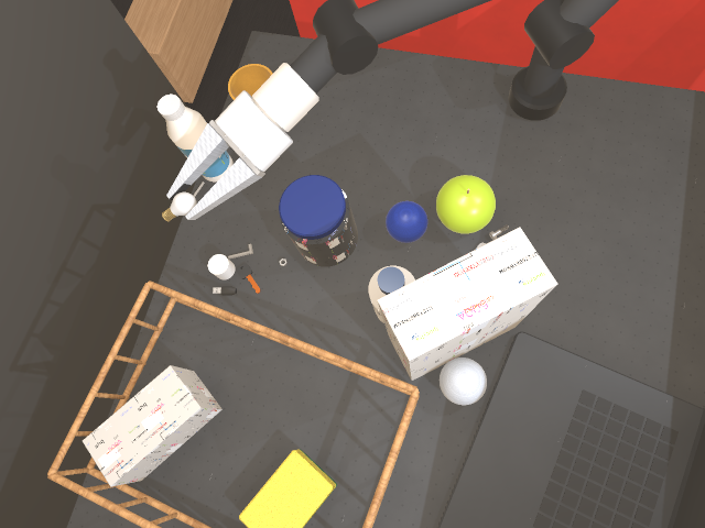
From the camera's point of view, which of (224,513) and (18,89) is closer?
(224,513)

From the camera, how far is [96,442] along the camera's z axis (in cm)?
61.6

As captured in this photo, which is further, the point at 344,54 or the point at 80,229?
the point at 80,229

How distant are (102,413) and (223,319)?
0.619 metres

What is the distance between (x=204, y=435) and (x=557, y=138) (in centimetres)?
63.6

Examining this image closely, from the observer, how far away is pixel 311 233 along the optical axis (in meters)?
0.612

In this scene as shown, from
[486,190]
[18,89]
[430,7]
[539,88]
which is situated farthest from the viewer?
[18,89]

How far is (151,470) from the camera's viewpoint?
0.662 m

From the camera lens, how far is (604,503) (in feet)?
1.923

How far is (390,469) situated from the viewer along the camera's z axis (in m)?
0.559

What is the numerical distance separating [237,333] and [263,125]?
28.2 centimetres

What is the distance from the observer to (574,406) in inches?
24.44

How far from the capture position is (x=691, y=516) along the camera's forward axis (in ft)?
1.797

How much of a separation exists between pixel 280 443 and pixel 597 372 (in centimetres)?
40.3

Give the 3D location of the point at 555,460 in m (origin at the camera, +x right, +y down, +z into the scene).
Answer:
(0.238, 0.230, 0.606)

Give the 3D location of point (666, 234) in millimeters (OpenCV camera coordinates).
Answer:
(413, -38, 680)

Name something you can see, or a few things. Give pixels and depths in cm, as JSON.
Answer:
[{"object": "bottle", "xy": [188, 133], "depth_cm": 67.0}, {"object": "sponge", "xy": [290, 495], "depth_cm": 60.8}, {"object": "box", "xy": [151, 426], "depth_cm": 61.4}, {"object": "cap", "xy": [221, 266], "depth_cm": 71.3}]

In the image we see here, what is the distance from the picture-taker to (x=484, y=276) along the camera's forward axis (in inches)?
18.55
